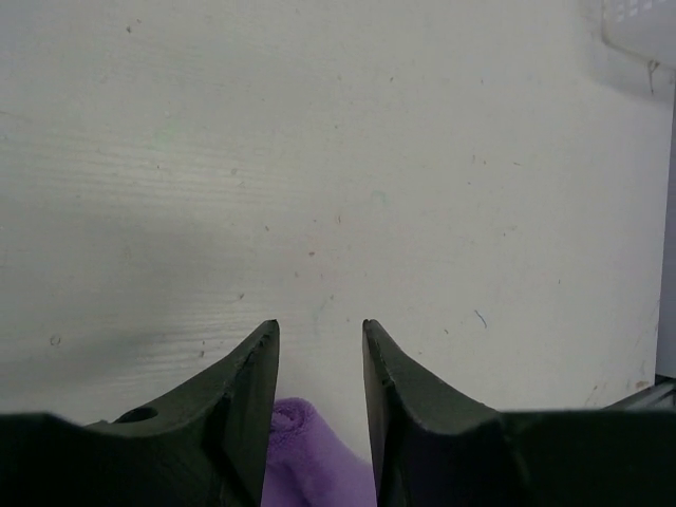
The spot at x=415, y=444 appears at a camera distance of 2 in.
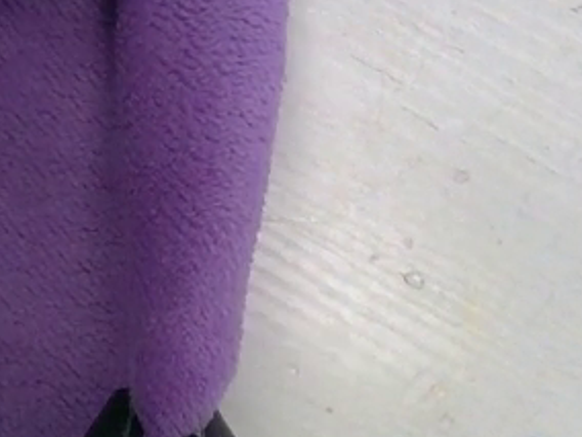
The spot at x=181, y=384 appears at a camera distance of 5 in.
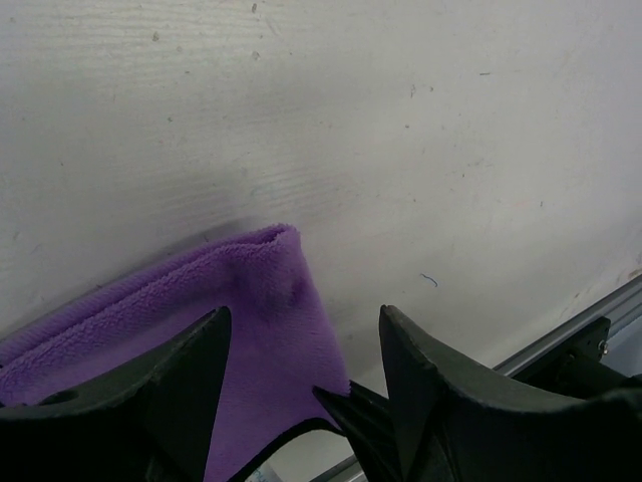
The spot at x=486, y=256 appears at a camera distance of 13 in.
